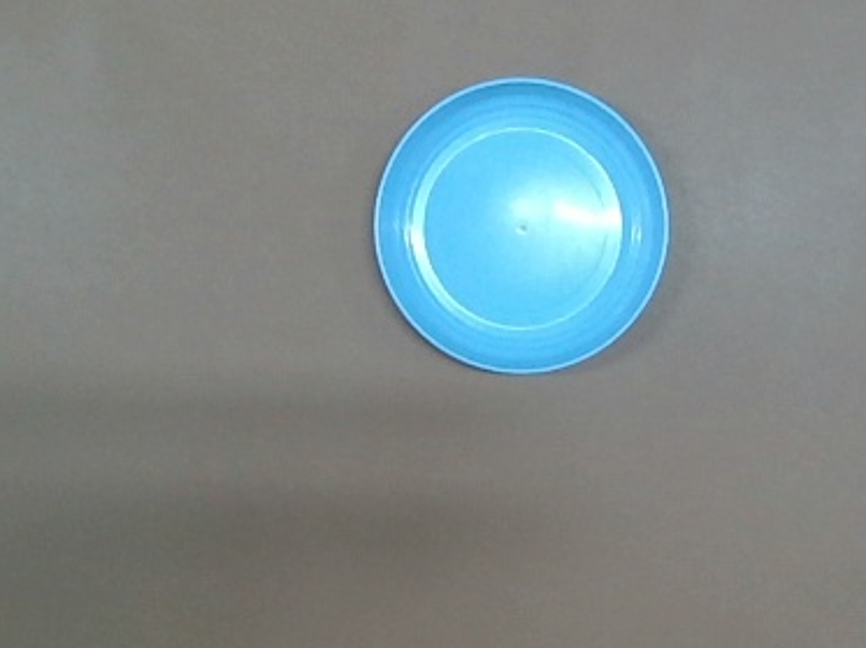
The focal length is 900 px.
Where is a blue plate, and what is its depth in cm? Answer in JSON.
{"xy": [523, 228], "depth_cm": 62.3}
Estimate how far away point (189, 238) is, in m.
0.630
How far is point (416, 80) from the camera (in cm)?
62.0
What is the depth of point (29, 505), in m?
0.645
